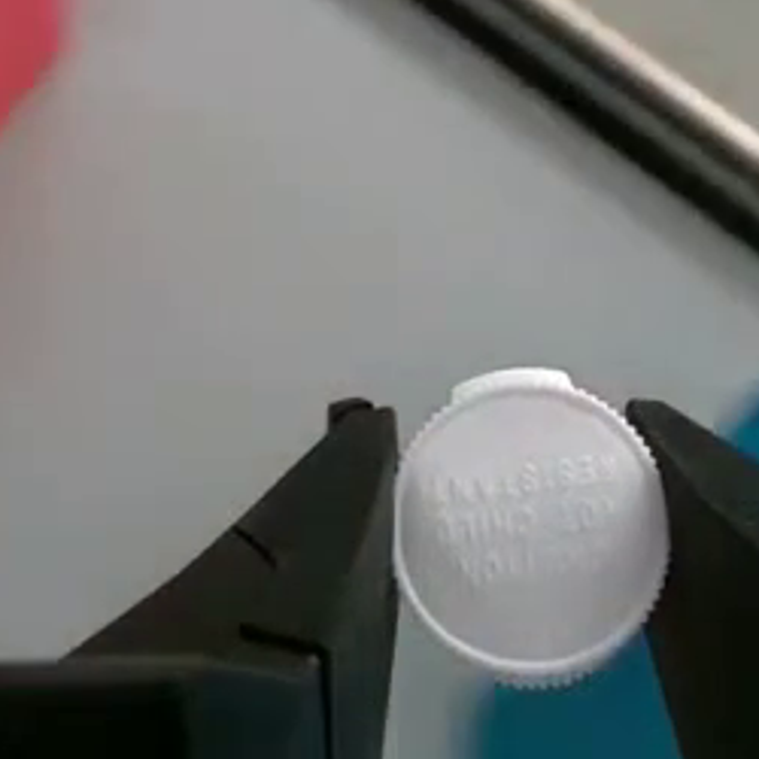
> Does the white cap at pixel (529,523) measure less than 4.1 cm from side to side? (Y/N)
Y
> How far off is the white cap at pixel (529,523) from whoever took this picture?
Roughly 88 mm
